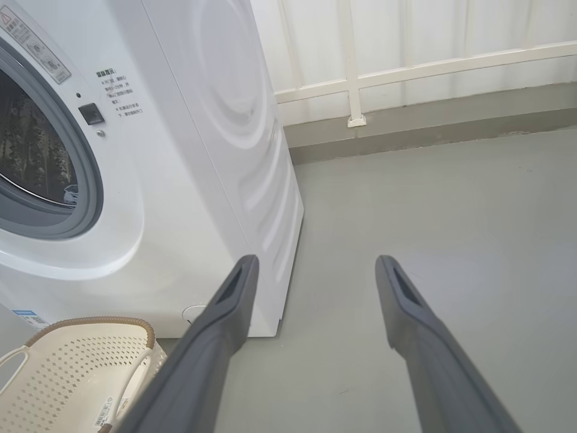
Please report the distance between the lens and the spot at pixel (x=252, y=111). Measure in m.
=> 0.501 meters from the camera.
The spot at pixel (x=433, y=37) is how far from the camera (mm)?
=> The depth is 865 millimeters.
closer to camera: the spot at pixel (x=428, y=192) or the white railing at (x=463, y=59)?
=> The spot at pixel (x=428, y=192), it seems.
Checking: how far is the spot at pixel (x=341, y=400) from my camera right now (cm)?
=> I'd say 40.6 centimeters.
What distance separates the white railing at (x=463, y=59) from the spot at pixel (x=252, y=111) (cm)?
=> About 76.6 centimeters apart.
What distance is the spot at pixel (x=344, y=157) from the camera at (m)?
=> I'd estimate 1.020 meters.
